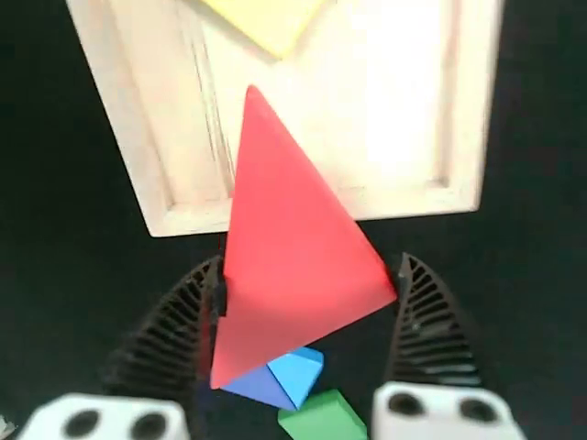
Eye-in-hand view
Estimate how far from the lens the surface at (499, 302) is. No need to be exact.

~187 mm

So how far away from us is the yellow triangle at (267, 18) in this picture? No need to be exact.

~130 mm

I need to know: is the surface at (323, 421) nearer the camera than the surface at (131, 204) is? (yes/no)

No

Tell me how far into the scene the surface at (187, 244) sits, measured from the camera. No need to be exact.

~173 mm

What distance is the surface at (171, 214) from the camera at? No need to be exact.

~163 mm

